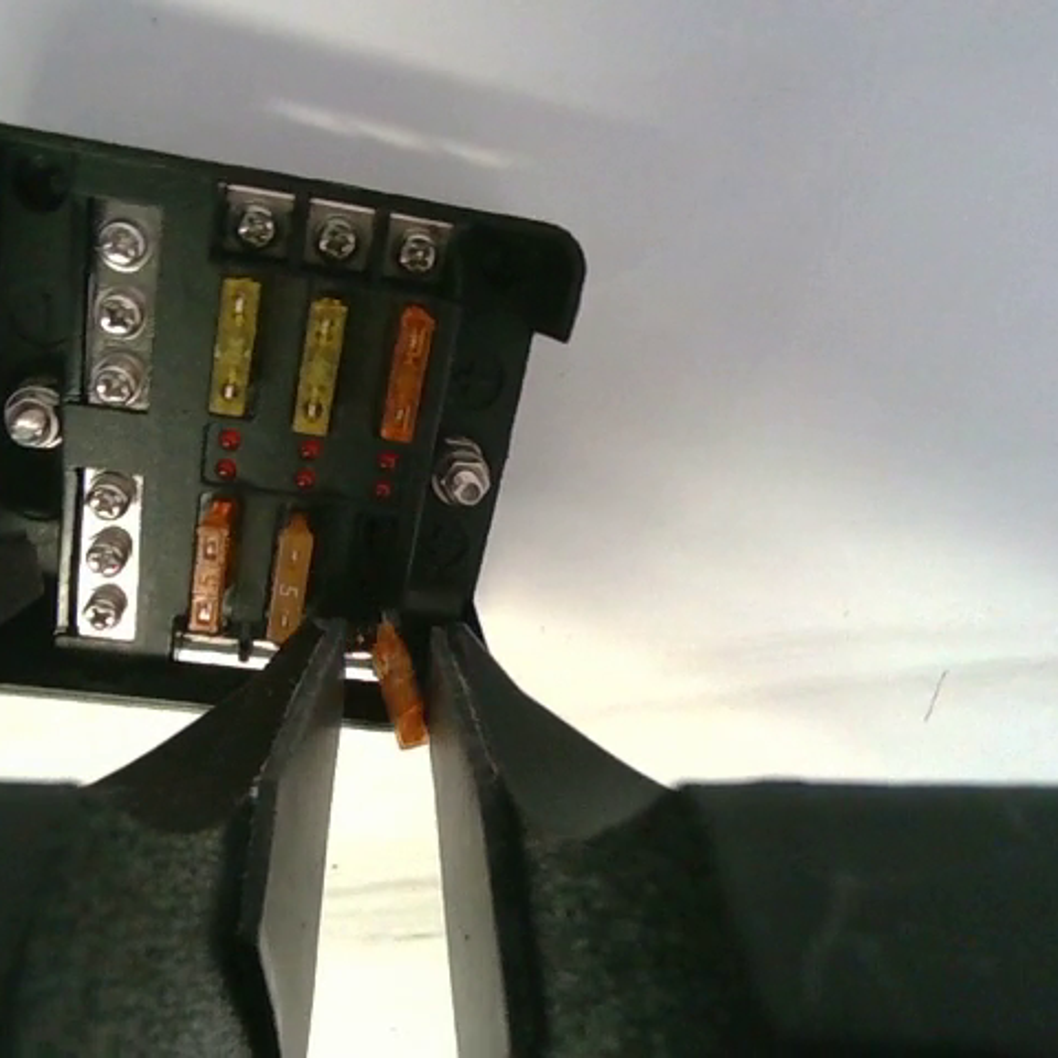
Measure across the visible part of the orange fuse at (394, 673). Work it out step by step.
Physical span ≈ 2.2 cm
Edges: (380, 624), (417, 746)
Apparent span = sqrt((417 - 380)^2 + (746 - 624)^2) = 127 px
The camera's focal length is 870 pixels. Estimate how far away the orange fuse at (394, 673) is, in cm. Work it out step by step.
Distance from the camera = focal length * physical span / apparent span = 870 * 2.2 / 127 = 15.1 cm
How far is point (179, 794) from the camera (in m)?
0.07
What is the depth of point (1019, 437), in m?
0.17
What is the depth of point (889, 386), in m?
0.17
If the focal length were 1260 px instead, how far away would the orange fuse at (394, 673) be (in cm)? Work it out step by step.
Distance from the camera = focal length * physical span / apparent span = 1260 * 2.2 / 127 = 21.8 cm
